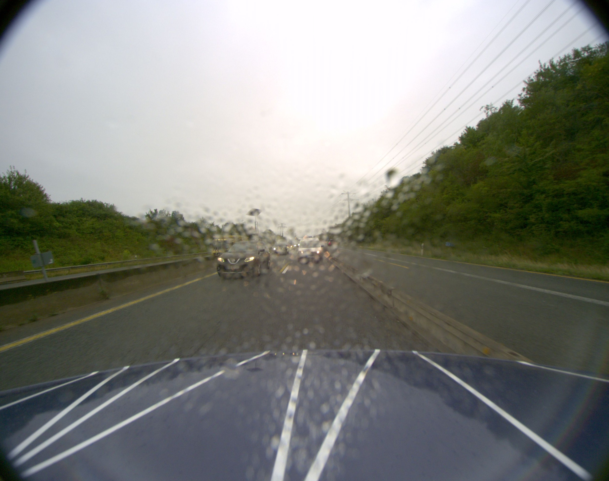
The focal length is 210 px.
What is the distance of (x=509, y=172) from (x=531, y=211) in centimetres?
264

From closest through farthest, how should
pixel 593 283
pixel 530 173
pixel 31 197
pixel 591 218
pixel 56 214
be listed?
pixel 593 283
pixel 591 218
pixel 530 173
pixel 31 197
pixel 56 214

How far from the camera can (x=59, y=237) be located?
2913 centimetres

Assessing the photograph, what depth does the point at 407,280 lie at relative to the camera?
8489 millimetres

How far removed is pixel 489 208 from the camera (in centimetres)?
1522

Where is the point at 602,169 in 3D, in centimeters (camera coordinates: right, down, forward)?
(1560, -385, 1126)

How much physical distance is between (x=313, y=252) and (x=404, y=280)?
7.62m

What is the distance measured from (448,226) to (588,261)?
397 inches

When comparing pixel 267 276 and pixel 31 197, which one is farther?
pixel 31 197

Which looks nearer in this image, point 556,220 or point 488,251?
point 556,220

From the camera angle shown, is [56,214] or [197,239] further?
[197,239]

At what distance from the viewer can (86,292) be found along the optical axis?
232 inches

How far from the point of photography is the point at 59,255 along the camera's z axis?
2558cm

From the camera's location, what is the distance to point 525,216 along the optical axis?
40.8 ft

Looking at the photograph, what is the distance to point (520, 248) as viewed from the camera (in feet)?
40.3

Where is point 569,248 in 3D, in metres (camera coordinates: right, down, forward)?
(12.67, 0.27, 10.27)

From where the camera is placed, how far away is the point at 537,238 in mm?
11436

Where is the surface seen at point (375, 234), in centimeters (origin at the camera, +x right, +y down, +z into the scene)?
(1312, -161, 3996)

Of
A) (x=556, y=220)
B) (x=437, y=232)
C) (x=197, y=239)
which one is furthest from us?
(x=197, y=239)

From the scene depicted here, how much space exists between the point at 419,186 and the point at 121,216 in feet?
176

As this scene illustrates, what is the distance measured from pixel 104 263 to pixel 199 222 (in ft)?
133

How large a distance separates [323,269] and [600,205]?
41.8 feet

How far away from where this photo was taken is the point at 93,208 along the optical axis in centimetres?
3649
